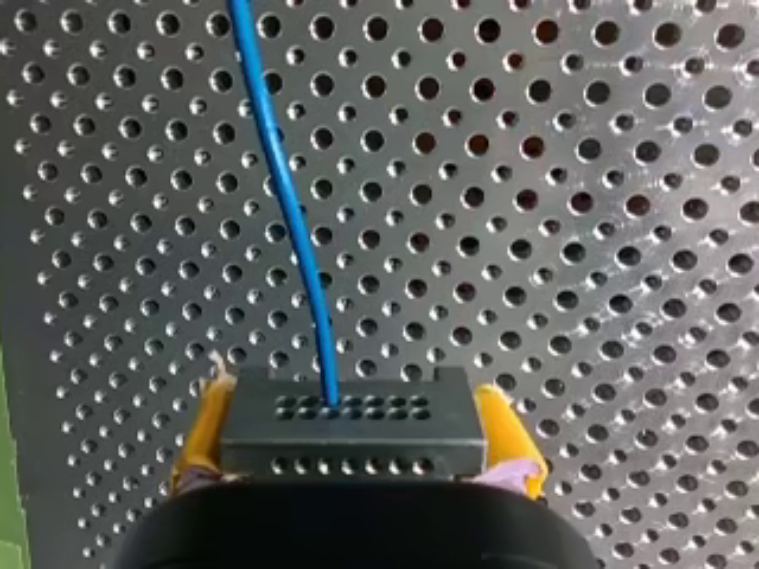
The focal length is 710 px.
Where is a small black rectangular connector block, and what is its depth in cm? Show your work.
Pixel: (399, 432)
Endpoints: (226, 423), (480, 423)
Size in the image = 480 - 226 = 254 px
Real size ≈ 3.9 cm
Distance from the camera = focal length * real size / size in the image = 710 * 3.9 / 254 = 10.9 cm
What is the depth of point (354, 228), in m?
0.292
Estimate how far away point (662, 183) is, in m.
0.265
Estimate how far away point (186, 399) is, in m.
0.341
